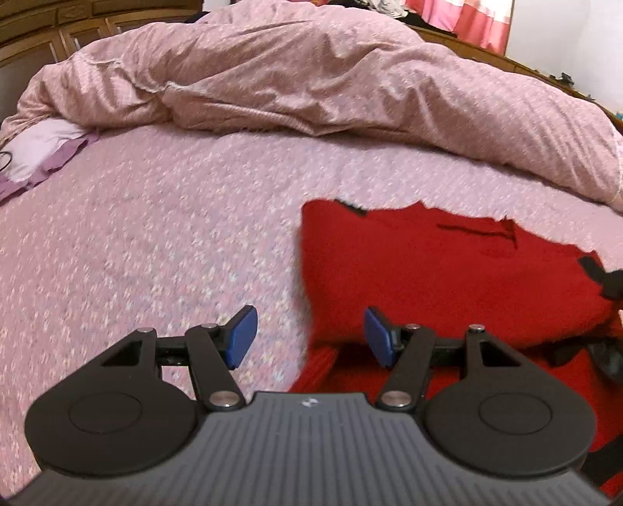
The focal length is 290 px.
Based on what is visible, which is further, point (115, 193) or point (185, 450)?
point (115, 193)

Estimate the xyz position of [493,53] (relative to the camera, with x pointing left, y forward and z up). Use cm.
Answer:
(-142.1, 156.6, 148.8)

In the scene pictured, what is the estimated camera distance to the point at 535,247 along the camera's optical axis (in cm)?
30.8

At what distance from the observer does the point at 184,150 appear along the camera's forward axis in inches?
17.55

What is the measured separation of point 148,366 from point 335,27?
597 millimetres

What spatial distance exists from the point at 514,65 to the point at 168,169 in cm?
252.8

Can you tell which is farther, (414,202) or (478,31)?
(478,31)

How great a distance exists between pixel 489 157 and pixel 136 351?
0.619 meters

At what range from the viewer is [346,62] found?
460 millimetres

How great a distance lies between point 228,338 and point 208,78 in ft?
1.620

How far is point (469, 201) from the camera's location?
391 mm

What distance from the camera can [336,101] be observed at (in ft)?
1.556

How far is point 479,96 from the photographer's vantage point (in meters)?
0.435

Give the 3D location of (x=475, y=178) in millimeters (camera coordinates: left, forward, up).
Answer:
(-290, 446, 117)

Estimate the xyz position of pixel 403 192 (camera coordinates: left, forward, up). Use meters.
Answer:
(-0.130, 0.390, 0.073)

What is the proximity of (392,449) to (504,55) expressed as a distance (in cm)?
305.3

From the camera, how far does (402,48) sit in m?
0.450

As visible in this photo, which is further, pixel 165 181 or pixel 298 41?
pixel 298 41

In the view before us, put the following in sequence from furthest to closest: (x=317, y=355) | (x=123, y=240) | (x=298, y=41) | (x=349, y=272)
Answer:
(x=298, y=41)
(x=123, y=240)
(x=349, y=272)
(x=317, y=355)

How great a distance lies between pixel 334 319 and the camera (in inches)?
7.39

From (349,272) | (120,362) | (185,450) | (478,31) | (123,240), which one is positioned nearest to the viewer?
(185,450)

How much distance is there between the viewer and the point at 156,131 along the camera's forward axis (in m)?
0.506

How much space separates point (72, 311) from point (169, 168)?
26.8cm
